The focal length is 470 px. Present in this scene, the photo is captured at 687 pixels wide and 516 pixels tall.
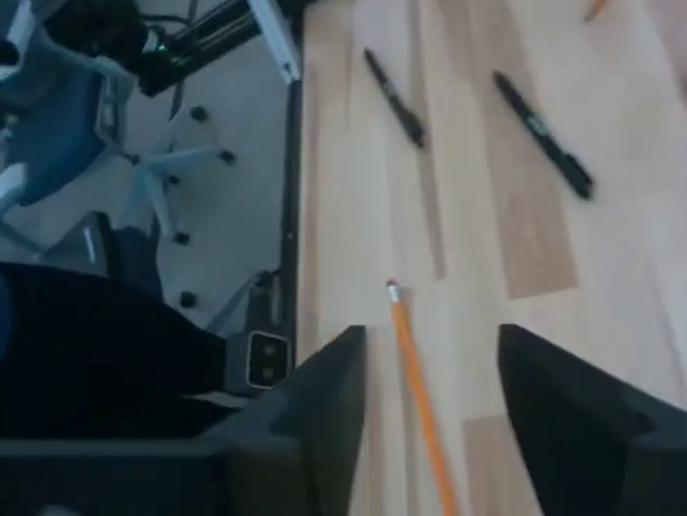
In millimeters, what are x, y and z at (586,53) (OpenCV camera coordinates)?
(183, -154, 333)

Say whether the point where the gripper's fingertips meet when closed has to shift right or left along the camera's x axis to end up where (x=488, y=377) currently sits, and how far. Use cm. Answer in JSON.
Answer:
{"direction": "right", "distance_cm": 7.6}

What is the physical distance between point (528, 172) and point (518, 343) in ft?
0.89

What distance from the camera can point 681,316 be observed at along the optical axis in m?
0.25

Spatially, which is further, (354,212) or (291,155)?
(291,155)

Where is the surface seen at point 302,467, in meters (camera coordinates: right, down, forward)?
(-0.005, 0.028, 0.062)

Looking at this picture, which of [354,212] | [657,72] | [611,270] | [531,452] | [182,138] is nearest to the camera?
[531,452]

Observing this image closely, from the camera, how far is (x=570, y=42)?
34.4 centimetres

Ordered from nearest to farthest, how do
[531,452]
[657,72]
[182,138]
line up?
[531,452], [657,72], [182,138]

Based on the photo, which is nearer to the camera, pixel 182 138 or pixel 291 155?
pixel 291 155

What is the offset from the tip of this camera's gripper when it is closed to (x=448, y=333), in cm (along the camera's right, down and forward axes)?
(5.5, 3.5, 21.9)

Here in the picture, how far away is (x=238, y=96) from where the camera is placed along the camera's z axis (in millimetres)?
1977

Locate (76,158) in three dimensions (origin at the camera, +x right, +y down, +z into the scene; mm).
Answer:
(-745, -279, 1371)

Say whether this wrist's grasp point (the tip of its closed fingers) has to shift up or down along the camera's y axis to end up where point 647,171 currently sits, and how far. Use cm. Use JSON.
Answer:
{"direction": "up", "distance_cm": 7.6}

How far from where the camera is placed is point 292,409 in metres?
0.07

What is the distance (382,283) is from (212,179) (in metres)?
1.64

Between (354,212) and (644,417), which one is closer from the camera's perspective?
(644,417)

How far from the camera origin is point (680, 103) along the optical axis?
0.28 metres

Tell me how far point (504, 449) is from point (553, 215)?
0.520ft

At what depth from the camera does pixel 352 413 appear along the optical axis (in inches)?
3.75

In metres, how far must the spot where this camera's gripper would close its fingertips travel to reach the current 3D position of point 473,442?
0.22

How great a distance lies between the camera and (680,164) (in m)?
0.27

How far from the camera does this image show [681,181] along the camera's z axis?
0.885 ft

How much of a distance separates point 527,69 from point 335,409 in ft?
1.19

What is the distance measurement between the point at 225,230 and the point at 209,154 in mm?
390

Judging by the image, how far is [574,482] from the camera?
2.81 inches

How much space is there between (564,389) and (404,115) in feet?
1.20
